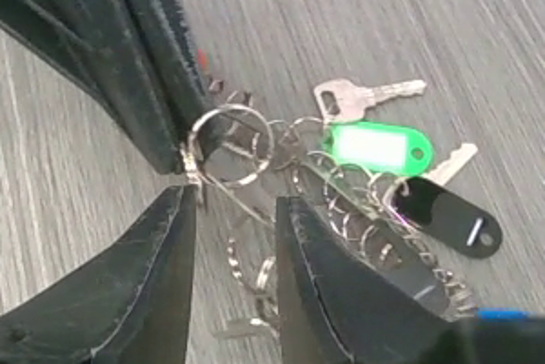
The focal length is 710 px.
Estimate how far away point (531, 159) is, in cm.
31.9
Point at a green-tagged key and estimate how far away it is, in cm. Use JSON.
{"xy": [400, 151], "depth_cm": 31.7}
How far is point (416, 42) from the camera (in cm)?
34.3
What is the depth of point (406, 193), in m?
0.308
